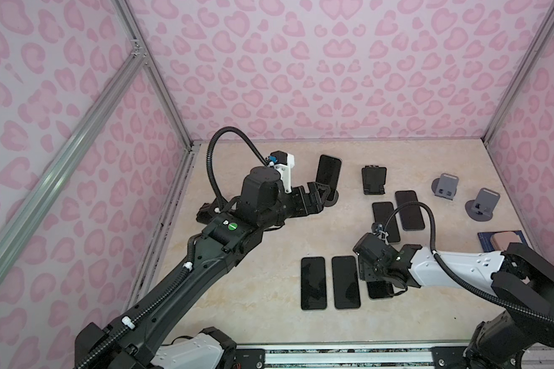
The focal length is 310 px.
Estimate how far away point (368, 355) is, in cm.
76.8
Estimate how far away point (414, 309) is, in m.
0.834
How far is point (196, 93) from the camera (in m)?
1.089
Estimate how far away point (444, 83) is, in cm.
108.0
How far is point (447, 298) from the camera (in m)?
0.853
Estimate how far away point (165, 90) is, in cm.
105.8
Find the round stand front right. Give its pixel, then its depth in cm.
(482, 208), 97.8 cm
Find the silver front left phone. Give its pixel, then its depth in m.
(403, 196), 1.054 m
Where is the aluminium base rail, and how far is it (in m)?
(547, 358), 0.763 m
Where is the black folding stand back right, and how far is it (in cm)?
(375, 171), 102.8 cm
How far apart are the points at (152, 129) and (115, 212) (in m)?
0.309
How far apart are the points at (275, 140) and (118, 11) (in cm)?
63.1
